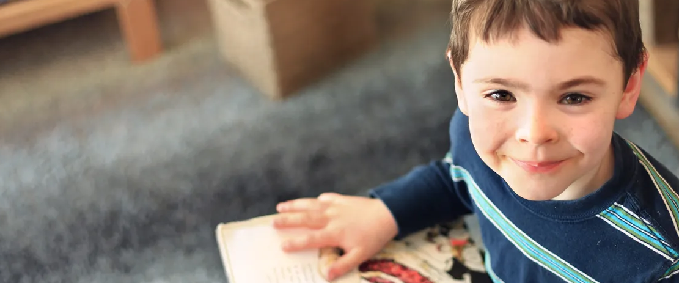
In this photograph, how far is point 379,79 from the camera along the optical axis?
1.43 metres

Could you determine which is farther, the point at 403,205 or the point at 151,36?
the point at 151,36

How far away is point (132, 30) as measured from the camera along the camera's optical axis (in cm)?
147

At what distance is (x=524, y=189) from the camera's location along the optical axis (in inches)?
27.3

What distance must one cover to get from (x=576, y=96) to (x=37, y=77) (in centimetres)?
114

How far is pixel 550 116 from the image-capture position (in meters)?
0.63

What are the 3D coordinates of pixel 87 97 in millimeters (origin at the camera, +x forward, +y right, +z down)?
(1440, -457, -80)

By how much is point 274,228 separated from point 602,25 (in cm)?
51

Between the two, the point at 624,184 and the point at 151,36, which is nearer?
the point at 624,184

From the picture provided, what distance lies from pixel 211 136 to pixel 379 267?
510mm

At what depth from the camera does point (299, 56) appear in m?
1.38

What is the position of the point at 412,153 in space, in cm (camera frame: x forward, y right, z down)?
(127, 12, 2)

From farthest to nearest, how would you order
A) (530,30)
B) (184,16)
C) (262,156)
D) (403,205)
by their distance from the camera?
(184,16)
(262,156)
(403,205)
(530,30)

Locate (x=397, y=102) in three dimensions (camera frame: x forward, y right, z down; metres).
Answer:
(1.37, 0.10, -0.07)

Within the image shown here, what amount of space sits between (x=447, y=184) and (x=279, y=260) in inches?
8.6

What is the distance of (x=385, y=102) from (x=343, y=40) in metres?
0.15

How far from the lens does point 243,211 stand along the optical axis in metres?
1.20

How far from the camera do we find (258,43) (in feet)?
4.38

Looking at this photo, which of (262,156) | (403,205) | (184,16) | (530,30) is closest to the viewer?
(530,30)

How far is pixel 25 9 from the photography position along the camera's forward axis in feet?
4.49

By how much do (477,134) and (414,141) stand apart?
2.00 ft

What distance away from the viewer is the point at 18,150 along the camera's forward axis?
1338 mm

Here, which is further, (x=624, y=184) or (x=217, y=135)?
(x=217, y=135)
